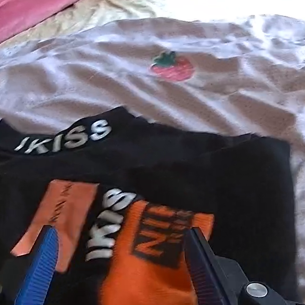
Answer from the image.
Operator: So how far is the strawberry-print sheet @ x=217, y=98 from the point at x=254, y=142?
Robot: 0.098 m
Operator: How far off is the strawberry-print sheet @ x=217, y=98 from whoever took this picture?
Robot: 0.294 m
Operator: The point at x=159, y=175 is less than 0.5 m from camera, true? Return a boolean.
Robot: true
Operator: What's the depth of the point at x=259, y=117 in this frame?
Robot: 0.263 m
